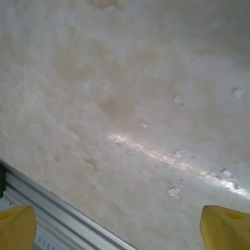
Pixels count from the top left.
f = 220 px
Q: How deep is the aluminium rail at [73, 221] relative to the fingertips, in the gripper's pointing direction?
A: Approx. 6.7 inches.
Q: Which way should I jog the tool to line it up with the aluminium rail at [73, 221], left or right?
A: Left.
